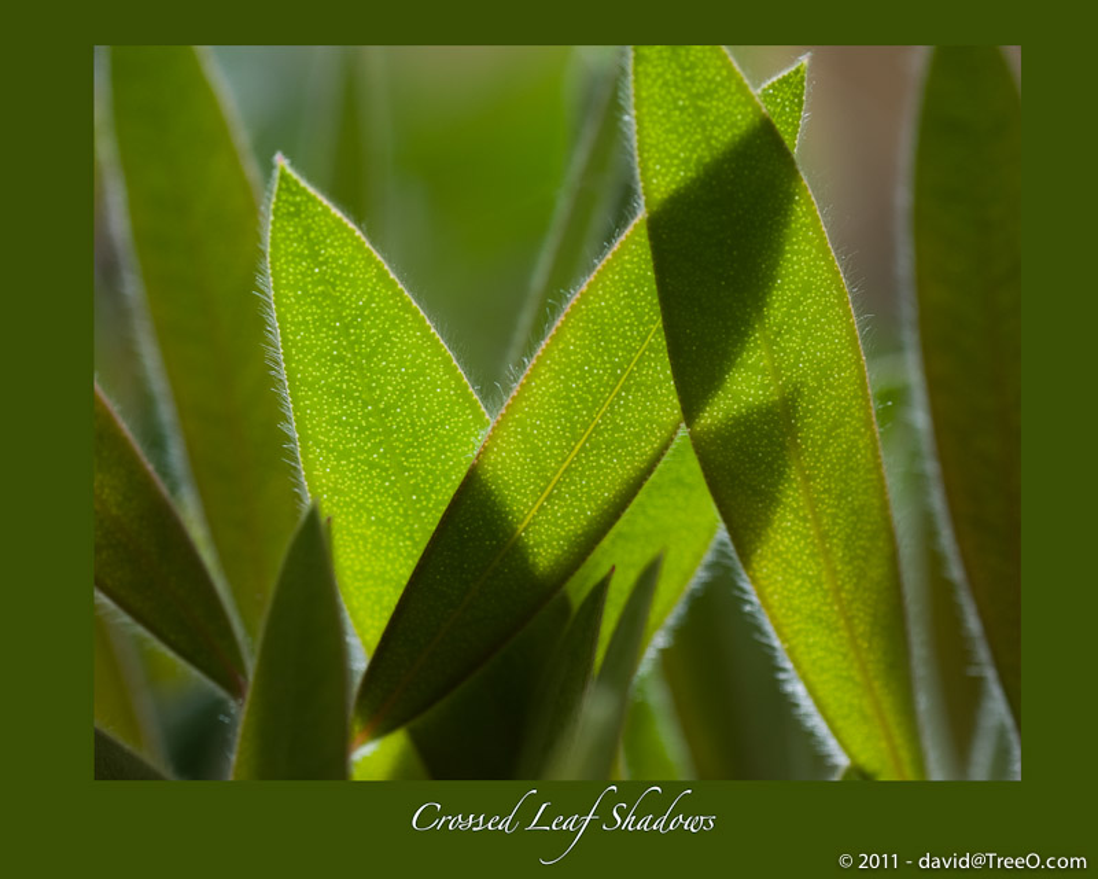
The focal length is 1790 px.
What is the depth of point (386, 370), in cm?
13.3
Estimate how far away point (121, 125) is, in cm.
17.3
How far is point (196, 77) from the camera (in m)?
0.17
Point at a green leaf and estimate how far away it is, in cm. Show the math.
Location: (776, 389)
Edges: (677, 48), (885, 773)
Span in the image = sqrt((885 - 677)^2 + (773 - 48)^2) = 754 px
Actual span ≈ 5.5 cm
Depth = focal length * actual span / span in the image = 1790 * 5.5 / 754 = 13.1 cm
